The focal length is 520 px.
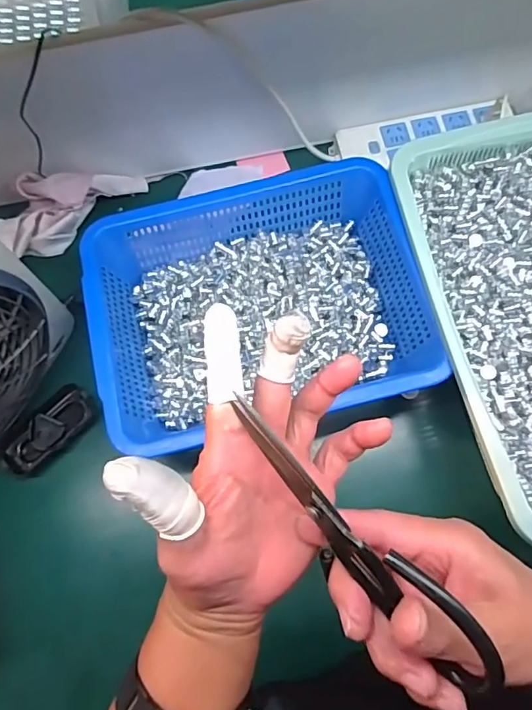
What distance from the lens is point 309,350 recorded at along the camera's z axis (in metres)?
0.58

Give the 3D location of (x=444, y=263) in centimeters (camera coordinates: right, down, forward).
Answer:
(19.7, -10.3, 57.1)

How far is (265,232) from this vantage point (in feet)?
2.06

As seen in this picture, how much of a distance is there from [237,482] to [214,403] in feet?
0.14

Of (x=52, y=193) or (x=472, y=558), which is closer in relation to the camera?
(x=472, y=558)

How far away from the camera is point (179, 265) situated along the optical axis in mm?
628

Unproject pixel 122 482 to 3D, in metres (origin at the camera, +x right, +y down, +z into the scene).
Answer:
(-0.063, 0.056, 0.230)

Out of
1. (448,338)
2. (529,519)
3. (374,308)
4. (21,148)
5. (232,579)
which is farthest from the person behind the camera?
(21,148)

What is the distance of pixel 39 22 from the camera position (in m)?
0.64

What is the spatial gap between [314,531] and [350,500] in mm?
369

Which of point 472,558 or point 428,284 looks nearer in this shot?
point 472,558

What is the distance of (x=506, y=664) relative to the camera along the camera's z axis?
26.3 cm

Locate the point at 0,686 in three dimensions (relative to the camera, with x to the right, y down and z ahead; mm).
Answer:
(-305, 379, 612)

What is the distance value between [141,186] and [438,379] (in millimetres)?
461

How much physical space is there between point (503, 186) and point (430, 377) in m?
0.26

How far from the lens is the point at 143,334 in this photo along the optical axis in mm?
608

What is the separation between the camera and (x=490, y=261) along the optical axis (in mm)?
576

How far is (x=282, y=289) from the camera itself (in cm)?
60.8

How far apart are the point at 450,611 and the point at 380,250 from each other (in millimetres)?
431

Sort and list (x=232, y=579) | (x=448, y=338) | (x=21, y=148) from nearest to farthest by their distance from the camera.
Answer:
(x=232, y=579) < (x=448, y=338) < (x=21, y=148)

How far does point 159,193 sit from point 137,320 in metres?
0.20

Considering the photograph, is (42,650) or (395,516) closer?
(395,516)

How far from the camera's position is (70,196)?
24.81 inches
